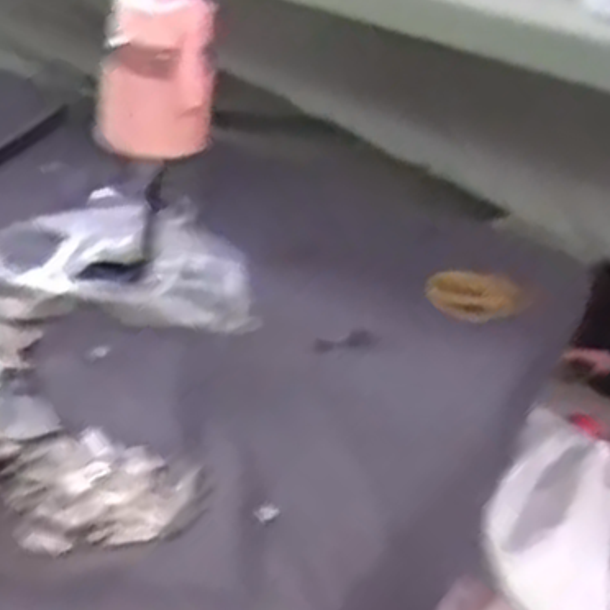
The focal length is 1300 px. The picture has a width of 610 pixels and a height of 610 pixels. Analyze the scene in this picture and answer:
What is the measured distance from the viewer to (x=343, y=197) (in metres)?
0.93

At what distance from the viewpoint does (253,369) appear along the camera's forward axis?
68.8 cm

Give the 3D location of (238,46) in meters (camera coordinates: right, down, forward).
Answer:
(-0.045, -0.177, 0.880)

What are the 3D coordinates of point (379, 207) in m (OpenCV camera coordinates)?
(0.053, -0.069, 0.922)

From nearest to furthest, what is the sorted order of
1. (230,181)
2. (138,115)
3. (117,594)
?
(117,594), (138,115), (230,181)

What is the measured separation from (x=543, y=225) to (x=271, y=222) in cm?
19.5

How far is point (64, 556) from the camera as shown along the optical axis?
1.819 feet

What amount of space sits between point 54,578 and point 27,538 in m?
0.03

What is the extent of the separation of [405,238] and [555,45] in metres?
0.26

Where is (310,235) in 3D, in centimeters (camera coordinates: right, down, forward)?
(0.4, -5.1, 94.7)

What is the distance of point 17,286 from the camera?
2.223ft

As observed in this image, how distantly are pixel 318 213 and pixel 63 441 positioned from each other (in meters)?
0.38

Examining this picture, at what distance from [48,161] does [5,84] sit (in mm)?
127

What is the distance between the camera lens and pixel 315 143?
918mm

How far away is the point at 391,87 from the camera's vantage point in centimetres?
81.8

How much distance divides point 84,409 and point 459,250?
0.34m

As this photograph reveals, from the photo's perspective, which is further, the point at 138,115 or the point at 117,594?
the point at 138,115

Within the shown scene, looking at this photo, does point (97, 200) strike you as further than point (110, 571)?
Yes

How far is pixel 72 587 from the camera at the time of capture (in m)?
0.54

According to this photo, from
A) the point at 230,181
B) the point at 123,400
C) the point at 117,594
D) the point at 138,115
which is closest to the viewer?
the point at 117,594

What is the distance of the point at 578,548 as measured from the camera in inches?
30.05

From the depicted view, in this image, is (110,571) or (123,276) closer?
(110,571)

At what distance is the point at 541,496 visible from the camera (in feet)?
2.51
